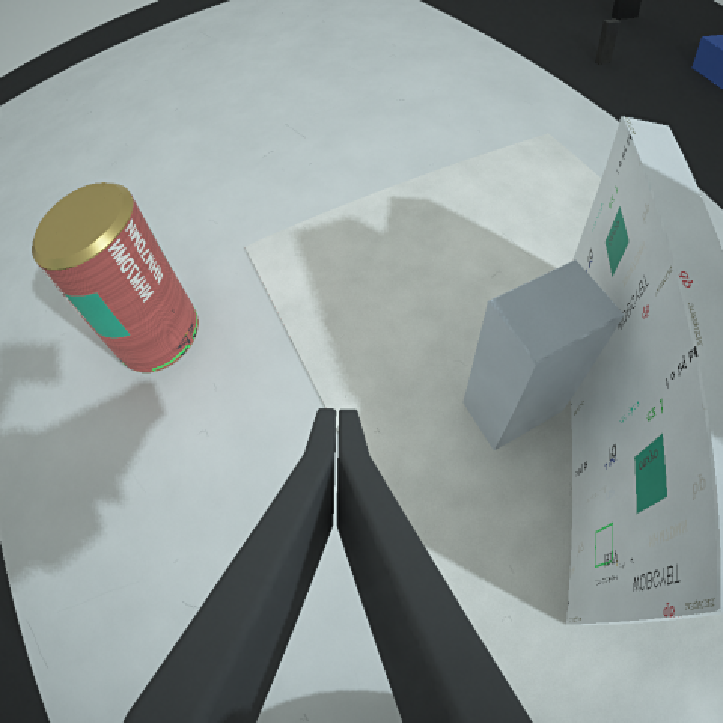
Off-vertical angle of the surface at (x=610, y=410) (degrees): 0°
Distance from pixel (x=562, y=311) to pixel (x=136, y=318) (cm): 23.0 cm
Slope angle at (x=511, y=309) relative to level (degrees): 0°
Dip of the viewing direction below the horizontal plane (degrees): 60°
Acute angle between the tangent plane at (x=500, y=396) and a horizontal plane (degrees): 90°
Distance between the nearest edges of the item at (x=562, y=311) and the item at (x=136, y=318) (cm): 18.3 cm
